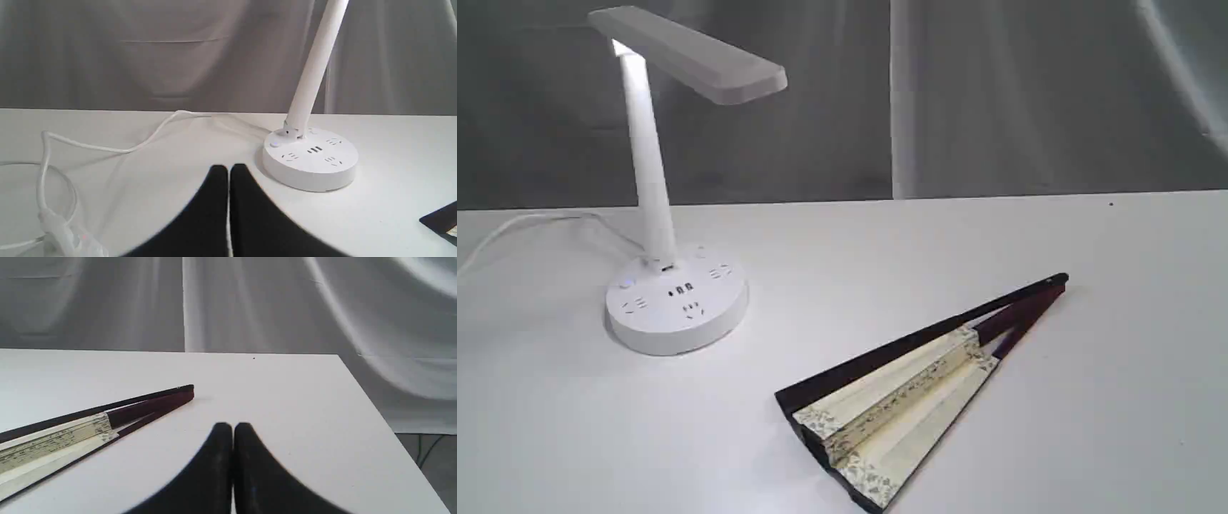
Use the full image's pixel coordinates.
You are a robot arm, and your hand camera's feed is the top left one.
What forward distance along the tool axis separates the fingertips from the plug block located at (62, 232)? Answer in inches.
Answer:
5.8 inches.
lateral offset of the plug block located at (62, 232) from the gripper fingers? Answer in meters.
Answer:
0.154 meters left.
